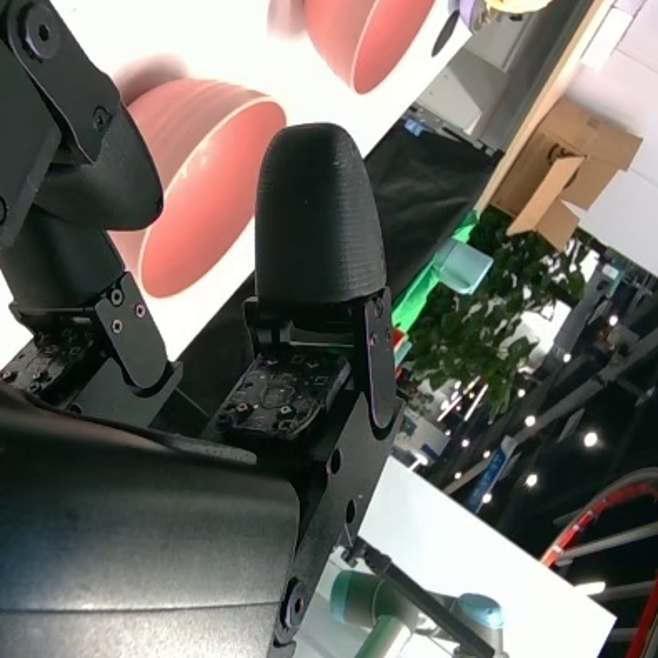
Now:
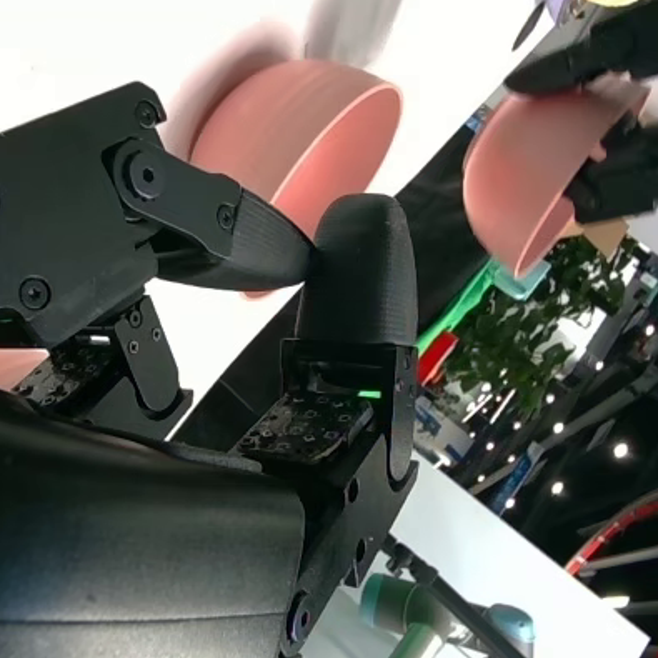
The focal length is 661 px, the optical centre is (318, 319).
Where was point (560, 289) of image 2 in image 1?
[521, 283]
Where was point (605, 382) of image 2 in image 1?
[573, 373]
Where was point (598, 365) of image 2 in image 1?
[566, 357]
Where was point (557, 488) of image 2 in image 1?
[531, 481]
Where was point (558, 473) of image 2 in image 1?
[532, 466]
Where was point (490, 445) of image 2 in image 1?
[465, 442]
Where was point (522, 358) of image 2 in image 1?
[488, 354]
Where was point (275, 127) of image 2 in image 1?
[162, 141]
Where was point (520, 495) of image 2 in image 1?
[496, 490]
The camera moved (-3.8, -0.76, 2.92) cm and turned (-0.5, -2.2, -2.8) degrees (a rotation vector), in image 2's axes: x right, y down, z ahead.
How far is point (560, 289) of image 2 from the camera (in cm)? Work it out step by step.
Same point in image 1: (521, 283)
Lens distortion: small
Corrected for the turn = (521, 283) rotated by (0.5, 2.2, 2.8) degrees = (551, 287)
Shift in x = 551 − 560 = -9 px, too small to triangulate
Estimated depth ≈ 367.6 cm
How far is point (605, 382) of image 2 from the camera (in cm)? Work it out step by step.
Same point in image 1: (573, 373)
Lens distortion: small
Corrected for the turn = (573, 373) rotated by (0.5, 2.2, 2.8) degrees = (600, 381)
Shift in x = 600 − 605 = -5 px, too small to triangulate
Estimated depth ≈ 466.5 cm
